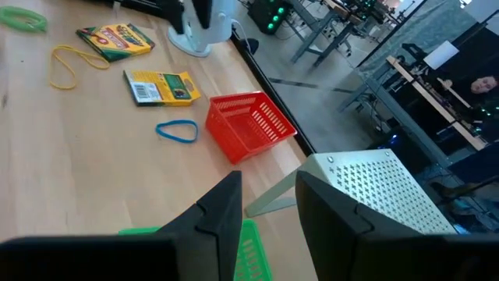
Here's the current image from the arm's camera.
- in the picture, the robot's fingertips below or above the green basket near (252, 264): Above
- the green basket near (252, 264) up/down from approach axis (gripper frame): Down 18 centimetres
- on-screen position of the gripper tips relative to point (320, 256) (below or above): Above
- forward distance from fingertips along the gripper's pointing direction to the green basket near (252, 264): 12 centimetres
